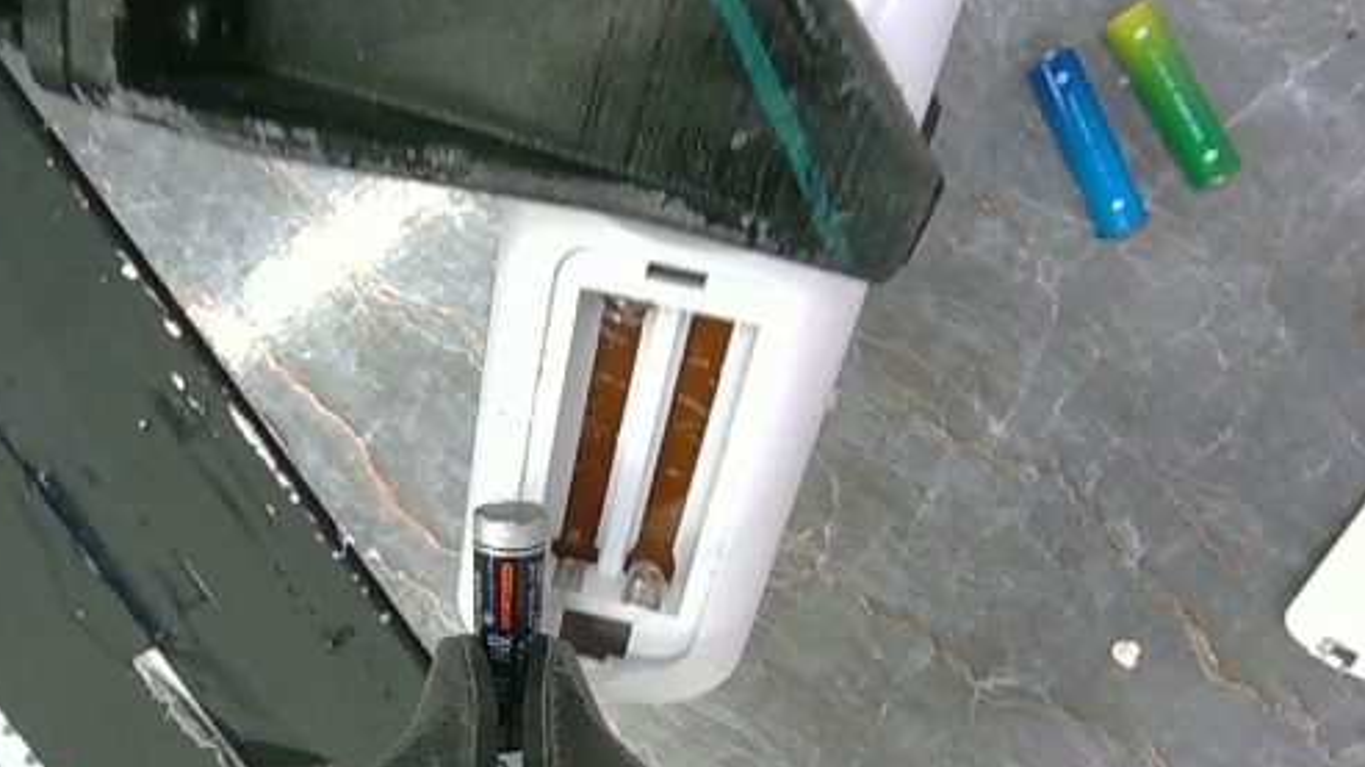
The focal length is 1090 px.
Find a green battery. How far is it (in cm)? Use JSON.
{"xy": [1144, 42], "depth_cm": 23.3}
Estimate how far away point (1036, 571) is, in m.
0.268
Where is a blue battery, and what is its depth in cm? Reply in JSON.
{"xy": [1070, 103], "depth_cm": 23.8}
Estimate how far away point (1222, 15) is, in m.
0.239
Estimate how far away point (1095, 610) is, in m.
0.268
